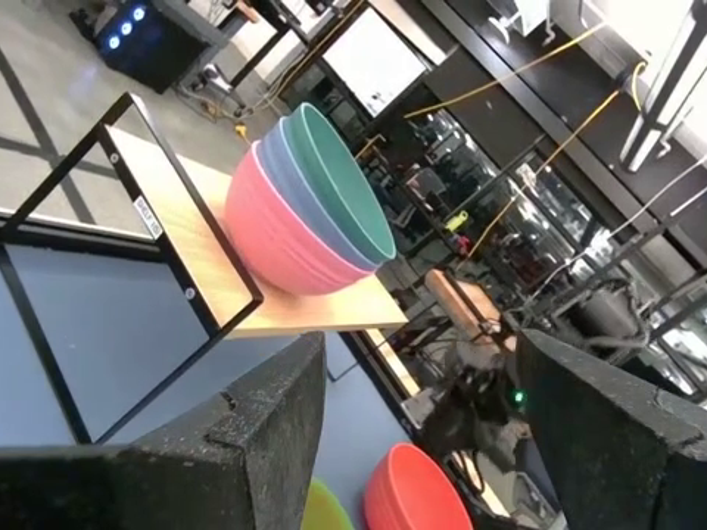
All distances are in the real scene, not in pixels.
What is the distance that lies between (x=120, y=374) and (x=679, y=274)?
3710 mm

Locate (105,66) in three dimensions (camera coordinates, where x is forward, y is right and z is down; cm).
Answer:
(242.8, -122.8, -98.4)

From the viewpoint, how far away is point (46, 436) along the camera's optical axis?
0.337 metres

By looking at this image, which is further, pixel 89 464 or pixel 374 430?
pixel 374 430

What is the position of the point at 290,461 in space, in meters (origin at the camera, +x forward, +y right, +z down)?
(0.076, -0.010, 0.031)

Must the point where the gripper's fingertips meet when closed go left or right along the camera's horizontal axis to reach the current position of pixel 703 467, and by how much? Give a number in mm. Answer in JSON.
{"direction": "right", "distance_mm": 23}

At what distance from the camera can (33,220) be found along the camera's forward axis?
1.445ft

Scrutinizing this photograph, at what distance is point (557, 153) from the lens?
3328mm

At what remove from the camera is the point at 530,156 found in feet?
10.956

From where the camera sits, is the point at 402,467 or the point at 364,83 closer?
the point at 402,467

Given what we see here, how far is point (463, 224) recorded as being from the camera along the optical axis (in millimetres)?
3401

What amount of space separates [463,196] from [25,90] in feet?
8.322

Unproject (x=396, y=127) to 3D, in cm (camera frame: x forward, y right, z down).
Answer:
(344.9, 32.0, -99.5)

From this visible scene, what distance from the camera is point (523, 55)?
3.365 metres

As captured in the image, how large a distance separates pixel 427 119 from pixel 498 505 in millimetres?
3054

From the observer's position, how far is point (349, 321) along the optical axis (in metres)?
0.492

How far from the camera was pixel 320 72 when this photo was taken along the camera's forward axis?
11.484 ft

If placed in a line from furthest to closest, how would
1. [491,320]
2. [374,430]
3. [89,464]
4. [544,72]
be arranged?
1. [544,72]
2. [491,320]
3. [374,430]
4. [89,464]

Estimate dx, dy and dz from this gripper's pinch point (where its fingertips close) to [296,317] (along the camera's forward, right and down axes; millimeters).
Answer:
(296, -63, 24)

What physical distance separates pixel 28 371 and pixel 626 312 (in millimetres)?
570

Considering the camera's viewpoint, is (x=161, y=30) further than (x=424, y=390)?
Yes

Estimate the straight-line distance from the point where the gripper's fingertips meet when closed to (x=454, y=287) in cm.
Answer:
187.4

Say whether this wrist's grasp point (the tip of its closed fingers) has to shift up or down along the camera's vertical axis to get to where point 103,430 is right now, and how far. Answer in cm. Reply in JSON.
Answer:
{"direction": "down", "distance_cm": 10.7}

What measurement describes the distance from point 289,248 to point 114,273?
0.806ft

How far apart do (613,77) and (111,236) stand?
367.8 centimetres

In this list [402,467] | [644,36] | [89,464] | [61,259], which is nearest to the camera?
[89,464]

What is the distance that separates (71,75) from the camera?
2.094m
